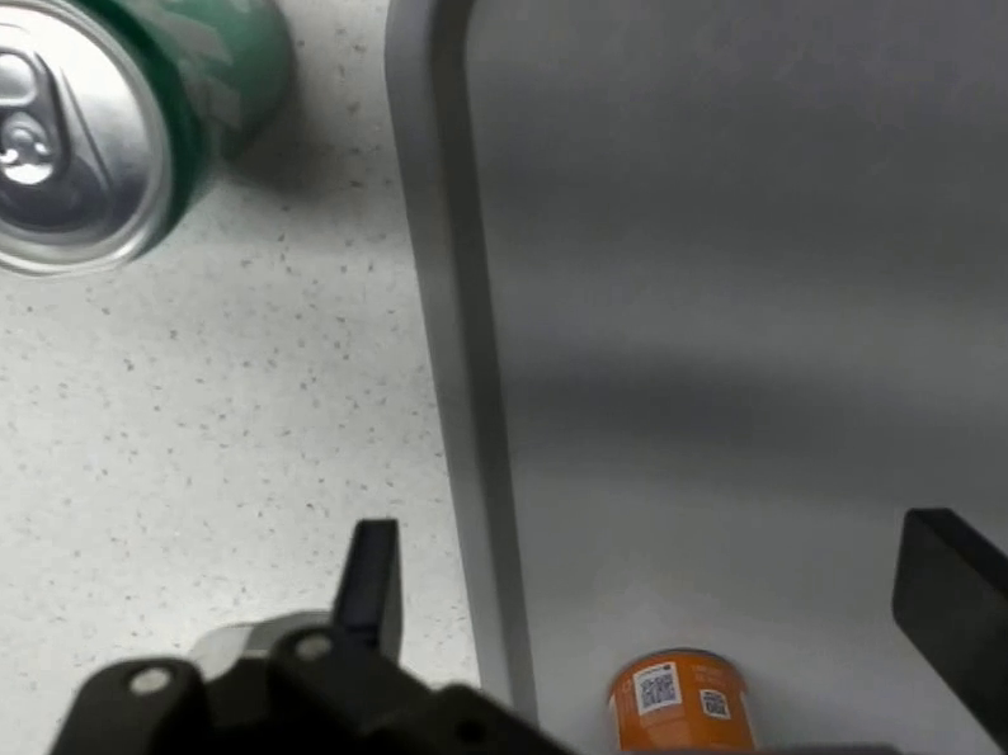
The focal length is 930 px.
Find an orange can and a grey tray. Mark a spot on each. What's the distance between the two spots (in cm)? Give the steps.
Orange can: at (678, 708), depth ≈ 34.8 cm
Grey tray: at (848, 245), depth ≈ 28.2 cm
Offset across the image ≈ 16.4 cm
Depth offset = 34.8 - 28.2 = 6.6 cm
Distance = √(offset across the image² + depth offset²) = √(16.4² + 6.6²) = 17.7 cm
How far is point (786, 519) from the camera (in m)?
0.34
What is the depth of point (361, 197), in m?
0.28
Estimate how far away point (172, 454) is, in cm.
33.0
